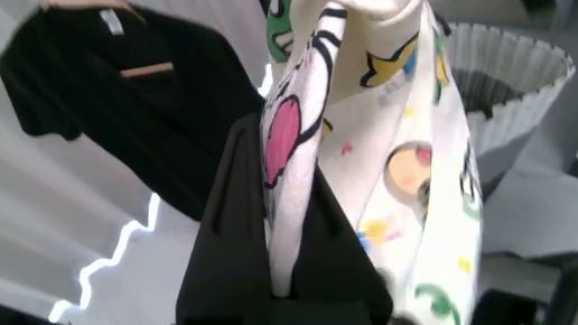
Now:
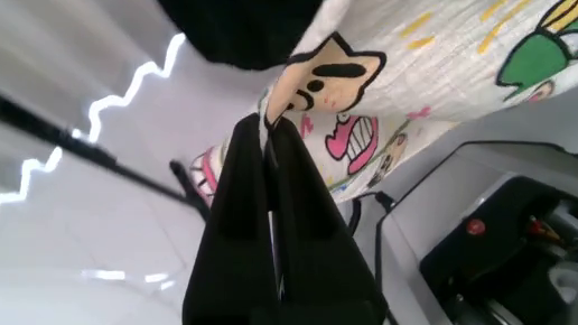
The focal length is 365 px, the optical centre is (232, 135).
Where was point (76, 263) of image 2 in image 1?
out of view
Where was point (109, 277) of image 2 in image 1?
out of view
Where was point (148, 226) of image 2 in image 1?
out of view
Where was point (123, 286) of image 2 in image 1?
out of view
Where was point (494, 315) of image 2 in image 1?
out of view
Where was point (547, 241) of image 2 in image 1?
out of view
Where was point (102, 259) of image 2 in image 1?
out of view
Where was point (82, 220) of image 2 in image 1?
out of view
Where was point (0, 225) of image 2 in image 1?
out of view
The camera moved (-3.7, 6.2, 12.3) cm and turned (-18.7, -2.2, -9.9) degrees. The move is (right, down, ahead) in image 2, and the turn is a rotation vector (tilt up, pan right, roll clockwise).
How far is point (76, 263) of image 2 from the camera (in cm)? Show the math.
Same point in image 1: out of view, so can't triangulate
Depth by eye ≈ 116.6 cm
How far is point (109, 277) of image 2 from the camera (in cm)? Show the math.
Same point in image 1: out of view, so can't triangulate
Depth by eye ≈ 111.6 cm
